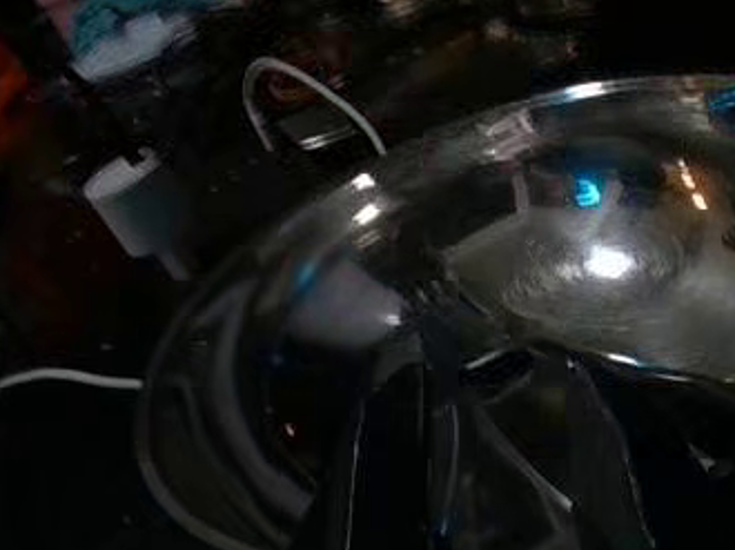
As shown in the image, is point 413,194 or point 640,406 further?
point 413,194

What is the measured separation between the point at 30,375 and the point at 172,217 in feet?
0.375

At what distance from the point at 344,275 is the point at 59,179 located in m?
0.523

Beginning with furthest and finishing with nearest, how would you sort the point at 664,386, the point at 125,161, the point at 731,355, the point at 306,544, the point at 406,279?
1. the point at 125,161
2. the point at 406,279
3. the point at 731,355
4. the point at 664,386
5. the point at 306,544

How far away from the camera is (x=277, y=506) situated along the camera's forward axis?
179mm

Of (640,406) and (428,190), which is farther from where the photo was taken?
(428,190)

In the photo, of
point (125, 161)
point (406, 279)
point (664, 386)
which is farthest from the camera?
point (125, 161)

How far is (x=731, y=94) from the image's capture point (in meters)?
0.205

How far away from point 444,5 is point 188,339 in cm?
39.6

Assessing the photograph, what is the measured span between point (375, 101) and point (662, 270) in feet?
0.963

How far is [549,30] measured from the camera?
0.437 metres

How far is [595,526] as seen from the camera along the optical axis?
0.281ft

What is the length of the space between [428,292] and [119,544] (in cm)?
14.7

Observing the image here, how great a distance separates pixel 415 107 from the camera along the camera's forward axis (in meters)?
0.444

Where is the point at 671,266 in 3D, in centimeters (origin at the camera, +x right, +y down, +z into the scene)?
(7.0, -0.2, 20.4)

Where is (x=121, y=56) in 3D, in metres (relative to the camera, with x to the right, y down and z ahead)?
(-0.231, -0.208, 0.872)

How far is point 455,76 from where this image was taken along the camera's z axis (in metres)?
0.457

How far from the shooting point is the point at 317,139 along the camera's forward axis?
458 mm

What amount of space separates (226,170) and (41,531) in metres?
0.225

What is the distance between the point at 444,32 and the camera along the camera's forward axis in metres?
0.521

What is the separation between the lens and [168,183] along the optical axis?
0.369 metres

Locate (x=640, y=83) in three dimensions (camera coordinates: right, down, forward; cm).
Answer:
(6.9, -4.9, 22.5)

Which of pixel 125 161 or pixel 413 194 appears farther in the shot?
pixel 125 161
